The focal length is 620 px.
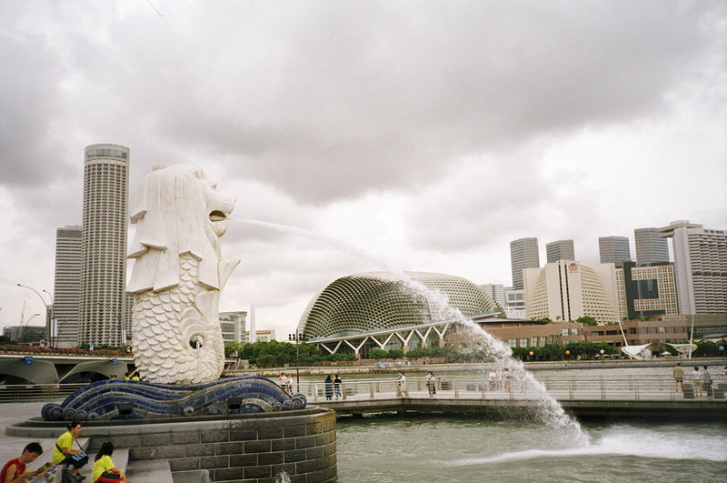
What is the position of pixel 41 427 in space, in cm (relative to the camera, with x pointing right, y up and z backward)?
(-542, -314, -1045)

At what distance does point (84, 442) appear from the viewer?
944 cm

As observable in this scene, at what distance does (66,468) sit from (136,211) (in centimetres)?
632

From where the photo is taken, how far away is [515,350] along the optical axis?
252 feet

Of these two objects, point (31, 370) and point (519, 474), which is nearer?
point (519, 474)

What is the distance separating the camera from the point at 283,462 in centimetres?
1049

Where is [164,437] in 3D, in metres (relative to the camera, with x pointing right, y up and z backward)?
(-3.18, -3.14, -9.94)

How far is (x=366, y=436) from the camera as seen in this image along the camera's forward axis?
18469mm

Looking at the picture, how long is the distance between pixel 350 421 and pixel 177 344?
1134cm

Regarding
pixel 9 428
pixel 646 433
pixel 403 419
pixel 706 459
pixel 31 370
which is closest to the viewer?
pixel 9 428

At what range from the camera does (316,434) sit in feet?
36.0

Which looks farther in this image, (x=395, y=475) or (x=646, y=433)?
(x=646, y=433)

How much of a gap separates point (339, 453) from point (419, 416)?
24.9ft

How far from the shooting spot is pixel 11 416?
16.8 meters

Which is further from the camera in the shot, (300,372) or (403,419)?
(300,372)

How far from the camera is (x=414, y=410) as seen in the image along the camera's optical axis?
23.1 meters

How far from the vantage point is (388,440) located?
17.4 m

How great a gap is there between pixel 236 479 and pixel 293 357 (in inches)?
2558

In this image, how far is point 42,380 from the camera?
4284cm

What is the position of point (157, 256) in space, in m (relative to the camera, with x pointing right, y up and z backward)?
(-4.06, -0.29, -12.25)

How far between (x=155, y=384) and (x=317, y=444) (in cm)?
319

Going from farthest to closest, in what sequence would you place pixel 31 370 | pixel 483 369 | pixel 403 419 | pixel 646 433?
pixel 483 369 > pixel 31 370 > pixel 403 419 > pixel 646 433

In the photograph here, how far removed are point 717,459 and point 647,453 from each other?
143cm
